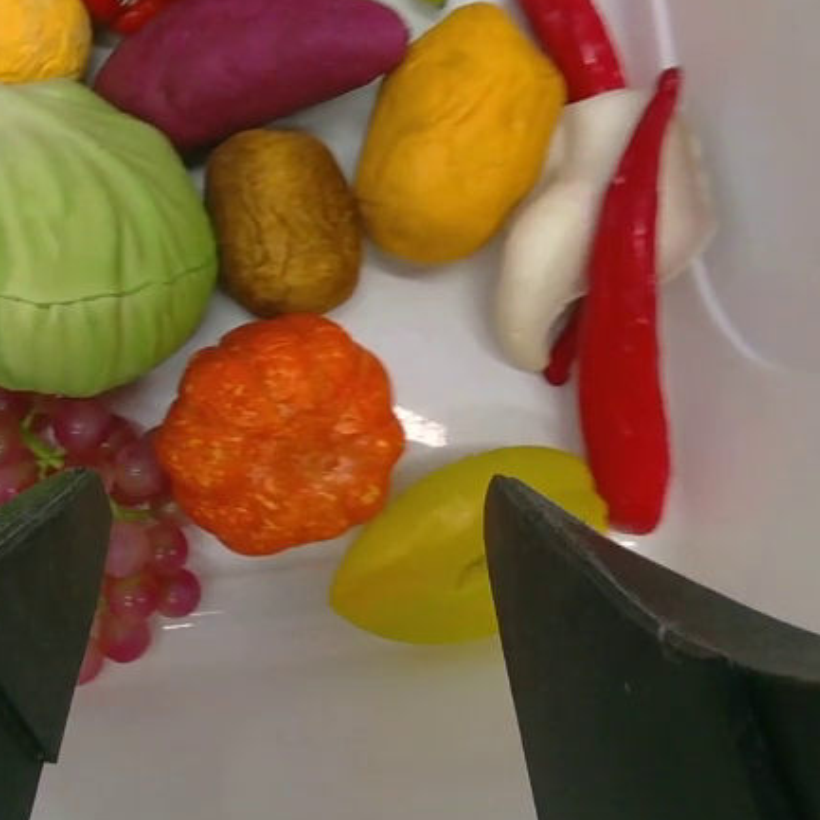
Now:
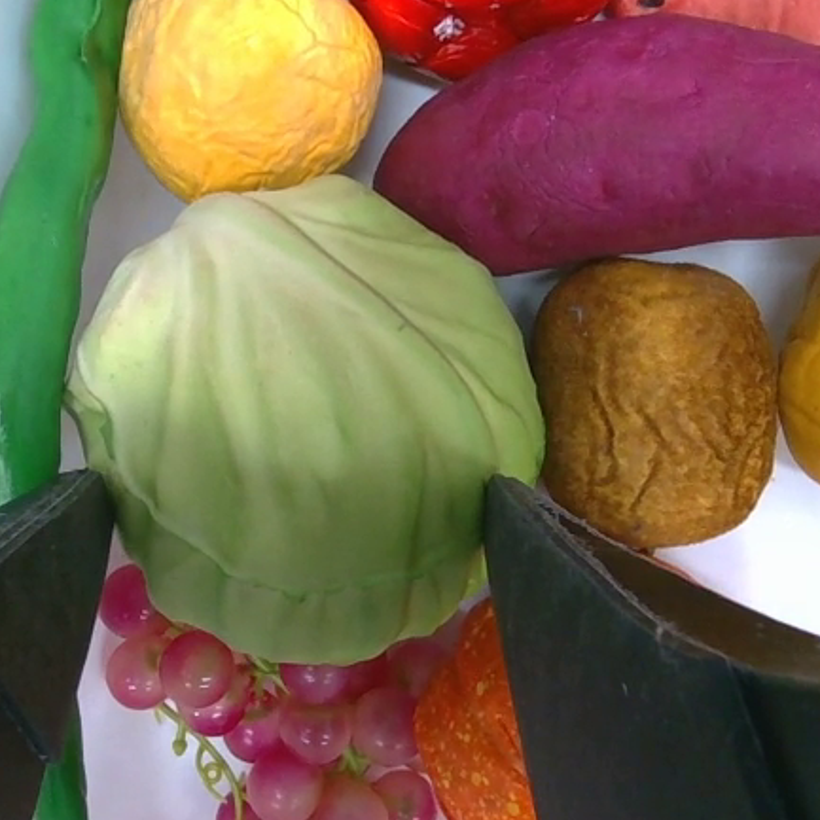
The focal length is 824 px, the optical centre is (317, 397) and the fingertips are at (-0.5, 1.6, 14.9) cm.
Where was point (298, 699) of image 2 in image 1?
[69, 454]
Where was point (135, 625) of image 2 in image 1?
out of view
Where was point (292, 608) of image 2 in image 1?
[42, 317]
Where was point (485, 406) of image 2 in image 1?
[164, 204]
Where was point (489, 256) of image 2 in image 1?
[165, 126]
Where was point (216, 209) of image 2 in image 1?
out of view
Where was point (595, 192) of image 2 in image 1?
[218, 72]
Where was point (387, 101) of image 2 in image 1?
[96, 51]
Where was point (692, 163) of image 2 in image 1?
[268, 47]
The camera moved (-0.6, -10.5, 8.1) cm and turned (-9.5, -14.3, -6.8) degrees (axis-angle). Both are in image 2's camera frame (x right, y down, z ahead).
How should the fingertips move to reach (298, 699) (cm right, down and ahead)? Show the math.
In image 1: (69, 454)
Lens distortion: small
With the camera's turn undone = (69, 454) rotated by (9.5, 14.3, 6.8) degrees = (284, 300)
Shift in y = 300 - 699 = -399 px
Pixels from centre = 300 - 397 = -97 px
Depth = (focal length * move down - pixels from centre * move ahead) / shift = (824 * (-10.5) - (-97) * 8.1) / (-399) = (-8652 - (-785.7)) / (-399) = -7866.3 / (-399) = 19.7 cm
Right of the camera = (x - centre x) * depth / focal length = (298 - 317) * 19.7 / 824 = -0.5 cm
Down from the camera = (y - centre y) * depth / focal length = (699 - 397) * 19.7 / 824 = 7.2 cm
From the fingertips = (right, down, depth) - fingertips = (-0.5, 7.2, 19.7) - (-0.5, 1.6, 14.9) = (0.0, 5.6, 4.8) cm
Between the fingers? no
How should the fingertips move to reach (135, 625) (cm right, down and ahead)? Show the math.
In image 1: out of view, so can't triangulate
Depth: about 20.1 cm
Right of the camera = (x - centre x) * depth / focal length = (135 - 317) * 20.1 / 824 = -4.4 cm
Down from the camera = (y - centre y) * depth / focal length = (625 - 397) * 20.1 / 824 = 5.6 cm
From the fingertips = (right, down, depth) - fingertips = (-4.4, 5.6, 20.1) - (-0.5, 1.6, 14.9) = (-3.9, 4.0, 5.2) cm
Between the fingers? no
